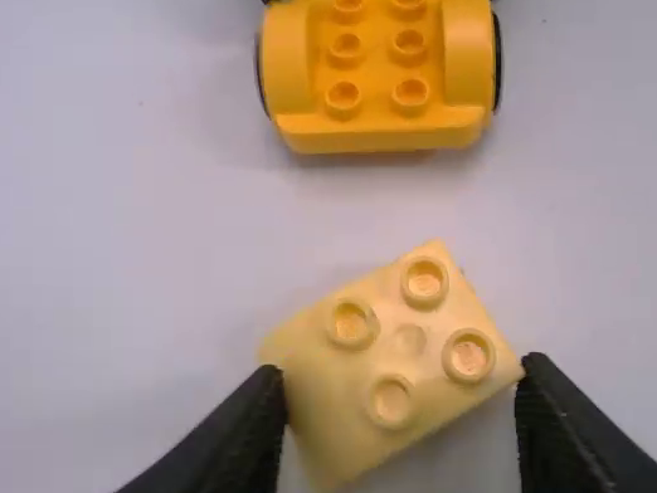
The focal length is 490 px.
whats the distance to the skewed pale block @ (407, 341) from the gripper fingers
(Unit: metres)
0.010
